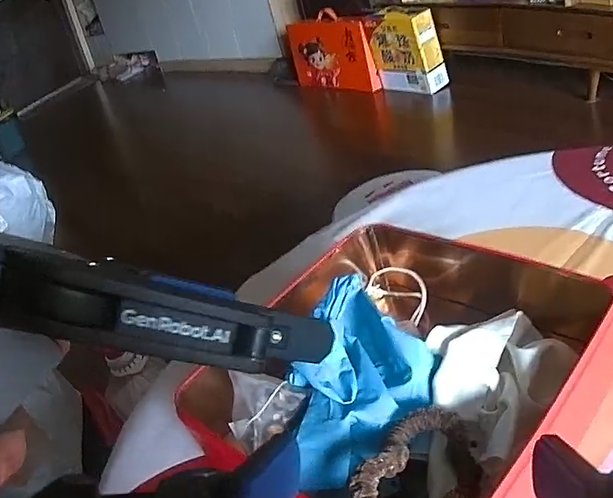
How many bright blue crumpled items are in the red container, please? There is one bright blue crumpled item in it.
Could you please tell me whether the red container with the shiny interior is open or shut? The red container is open.
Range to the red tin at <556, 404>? Around 0.22 metres
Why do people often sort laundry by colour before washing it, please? They sort it so that dye from dark or bright clothes doesn't stain lighter ones.
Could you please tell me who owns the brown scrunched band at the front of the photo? Sorry, the photo can't tell me that.
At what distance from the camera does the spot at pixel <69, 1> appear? Around 4.68 metres
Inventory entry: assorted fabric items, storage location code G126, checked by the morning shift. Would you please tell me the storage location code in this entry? It is G126.
